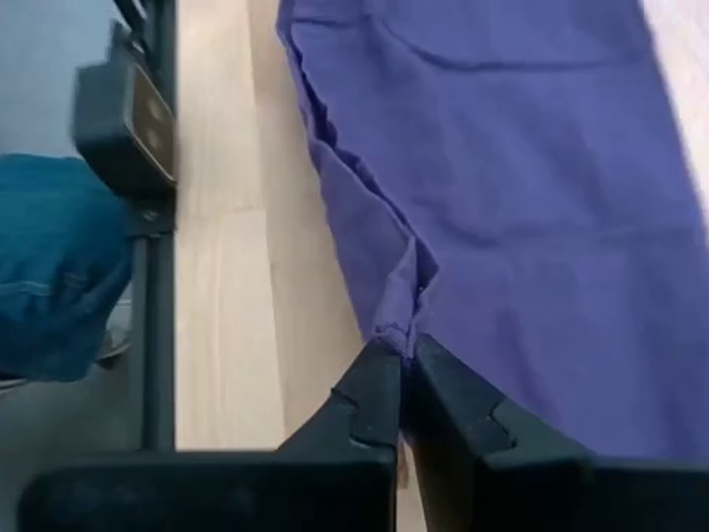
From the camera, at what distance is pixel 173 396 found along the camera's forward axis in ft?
0.67

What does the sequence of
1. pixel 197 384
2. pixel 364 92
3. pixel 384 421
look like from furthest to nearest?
pixel 364 92, pixel 197 384, pixel 384 421

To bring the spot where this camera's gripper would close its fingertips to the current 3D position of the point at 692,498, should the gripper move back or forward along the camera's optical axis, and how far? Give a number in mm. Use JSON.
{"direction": "back", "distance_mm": 74}

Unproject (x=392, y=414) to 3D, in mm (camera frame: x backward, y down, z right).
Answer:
(-68, 21, 5)

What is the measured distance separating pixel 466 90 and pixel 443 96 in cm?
1.3

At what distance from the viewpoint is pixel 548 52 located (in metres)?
0.26

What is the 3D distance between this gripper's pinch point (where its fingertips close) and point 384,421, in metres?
0.04

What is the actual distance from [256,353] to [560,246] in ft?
0.47

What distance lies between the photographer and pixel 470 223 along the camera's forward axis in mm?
220

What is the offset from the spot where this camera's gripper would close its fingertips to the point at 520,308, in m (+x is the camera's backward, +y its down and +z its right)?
(-0.096, -0.001, 0.059)

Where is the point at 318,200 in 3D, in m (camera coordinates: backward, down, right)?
(-0.241, -0.033, -0.018)

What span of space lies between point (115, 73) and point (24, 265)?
0.861 ft

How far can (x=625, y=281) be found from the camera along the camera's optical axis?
8.29 inches

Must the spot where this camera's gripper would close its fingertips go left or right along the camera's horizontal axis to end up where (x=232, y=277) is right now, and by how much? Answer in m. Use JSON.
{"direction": "left", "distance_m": 0.069}

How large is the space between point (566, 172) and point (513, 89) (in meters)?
0.05

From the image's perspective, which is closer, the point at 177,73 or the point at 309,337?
the point at 309,337

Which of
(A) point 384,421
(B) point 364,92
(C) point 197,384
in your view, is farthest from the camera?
(B) point 364,92

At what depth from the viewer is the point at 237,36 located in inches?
11.41

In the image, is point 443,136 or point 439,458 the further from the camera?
point 443,136

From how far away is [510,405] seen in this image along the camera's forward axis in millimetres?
71

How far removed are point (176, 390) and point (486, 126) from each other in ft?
0.63

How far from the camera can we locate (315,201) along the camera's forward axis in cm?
24.0

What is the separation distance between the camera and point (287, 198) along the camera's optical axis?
0.793 ft

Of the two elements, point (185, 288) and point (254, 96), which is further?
point (254, 96)

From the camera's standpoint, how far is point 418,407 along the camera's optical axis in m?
0.09

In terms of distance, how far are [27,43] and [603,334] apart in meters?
1.54

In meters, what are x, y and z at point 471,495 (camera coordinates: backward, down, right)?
(-0.062, 0.030, 0.015)
